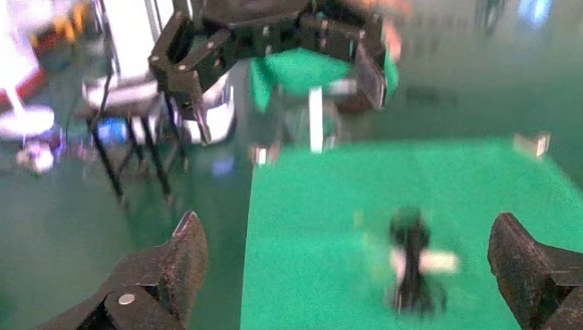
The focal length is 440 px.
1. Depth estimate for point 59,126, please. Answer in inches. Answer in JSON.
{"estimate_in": 95.9}
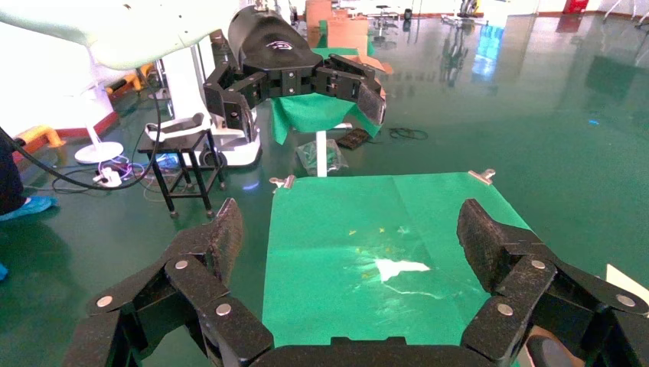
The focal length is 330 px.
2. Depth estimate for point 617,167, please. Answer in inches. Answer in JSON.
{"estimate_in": 84.6}
